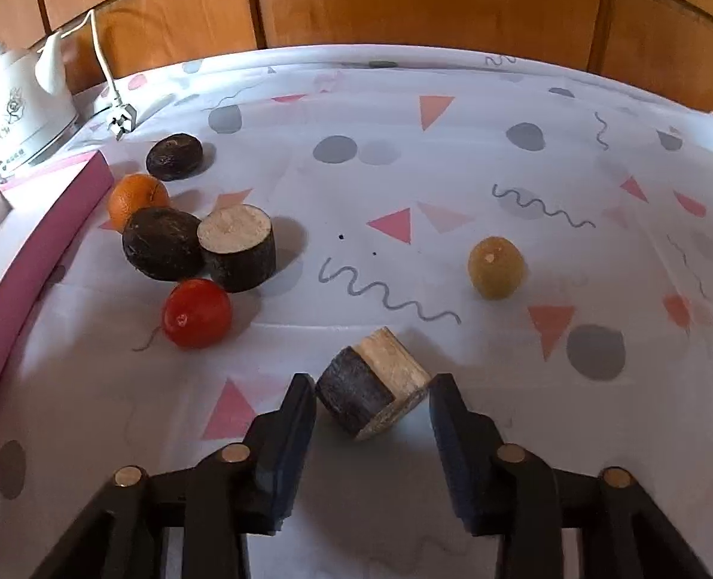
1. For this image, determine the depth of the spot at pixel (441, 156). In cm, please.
23.2 cm.
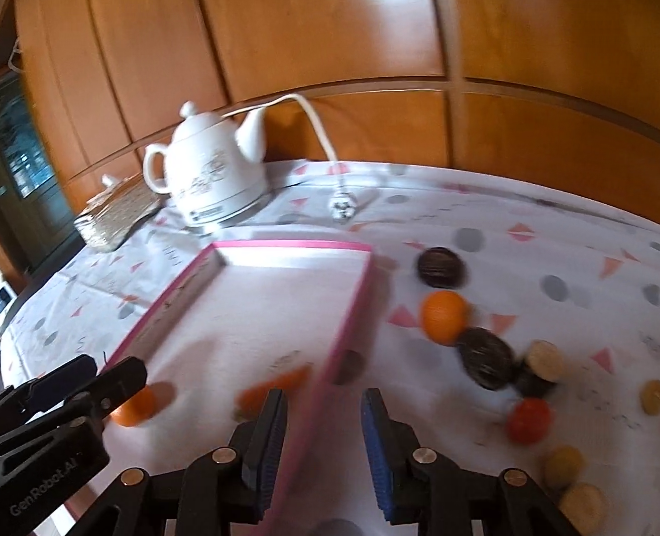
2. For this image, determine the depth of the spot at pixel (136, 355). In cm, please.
23.7 cm.
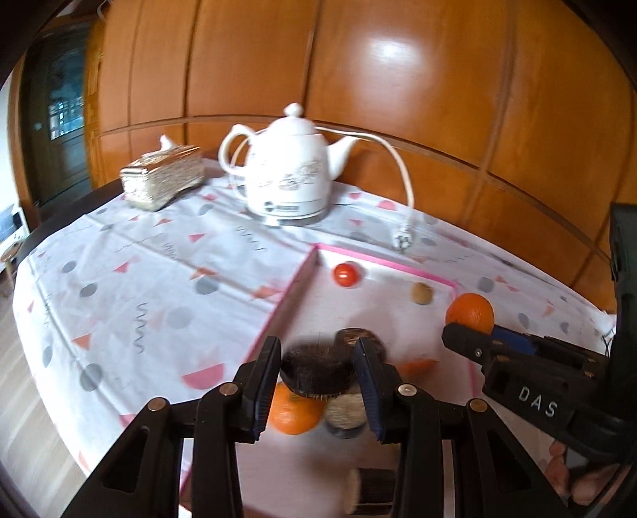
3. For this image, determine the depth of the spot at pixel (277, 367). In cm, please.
10.3 cm.
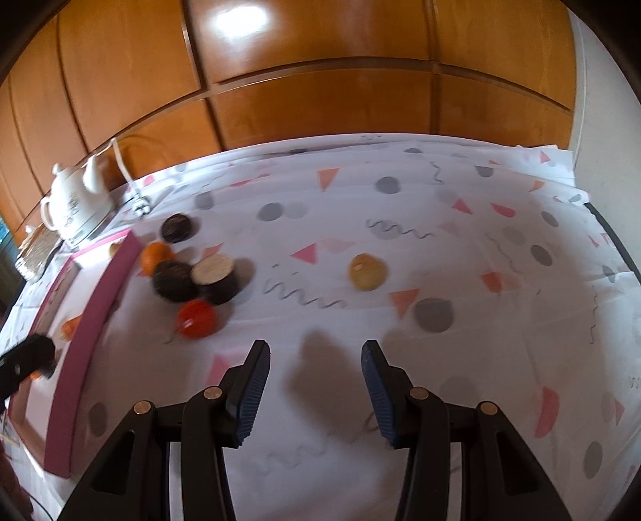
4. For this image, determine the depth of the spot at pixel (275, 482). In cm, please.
10.0 cm.
